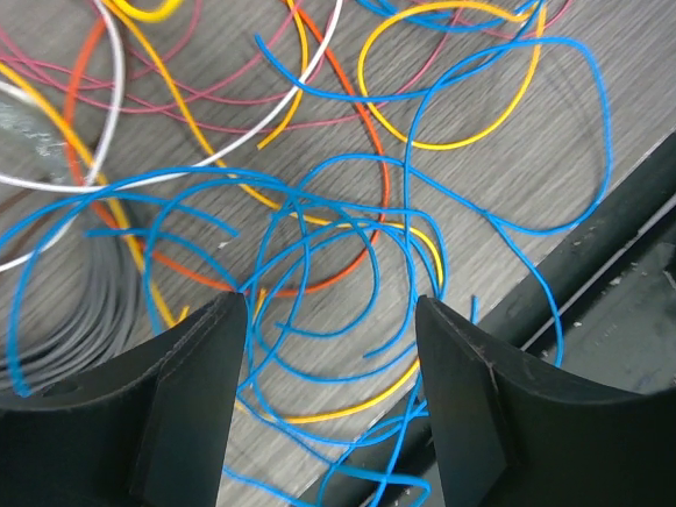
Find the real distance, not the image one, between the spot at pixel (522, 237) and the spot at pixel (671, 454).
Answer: 7.2 inches
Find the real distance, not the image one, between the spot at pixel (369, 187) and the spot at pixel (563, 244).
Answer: 4.4 inches
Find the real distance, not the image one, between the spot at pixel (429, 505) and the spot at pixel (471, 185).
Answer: 6.4 inches
